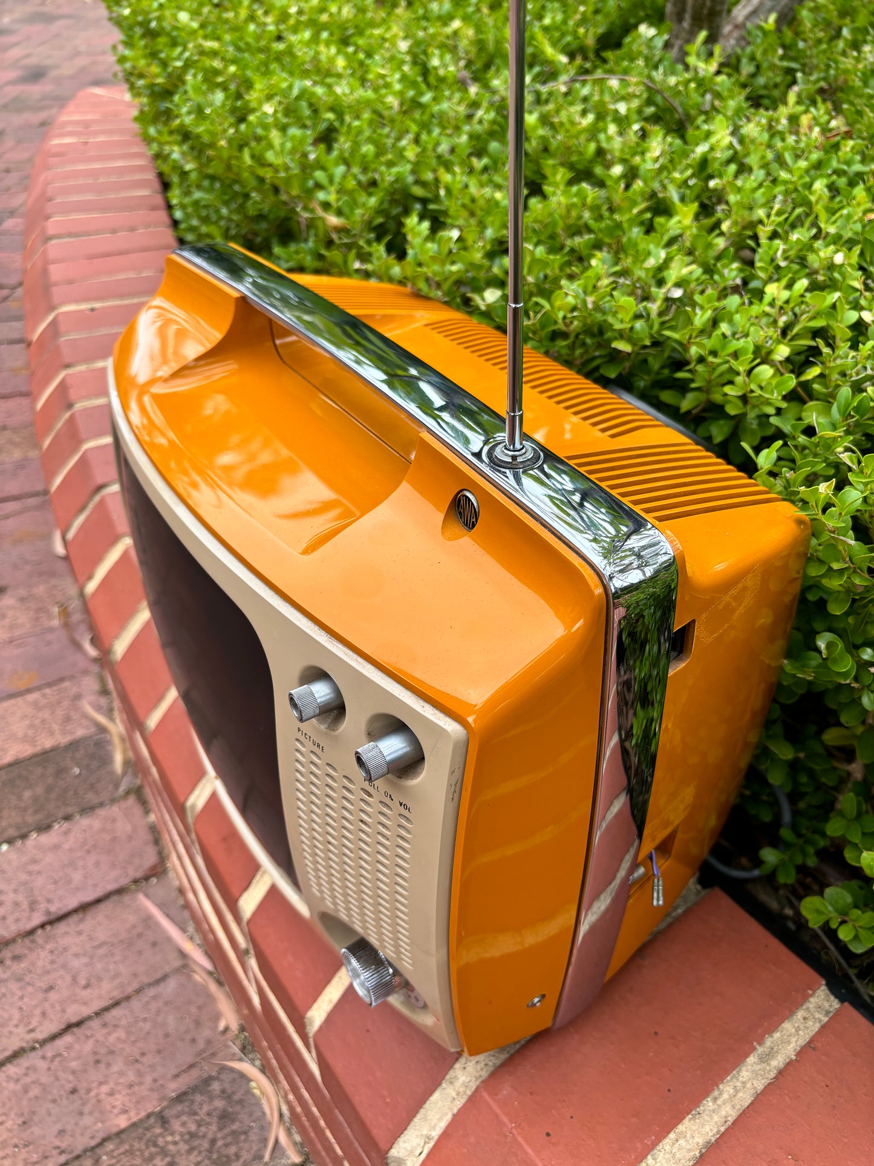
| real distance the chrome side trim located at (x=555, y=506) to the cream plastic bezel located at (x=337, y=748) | 13.1 cm. |
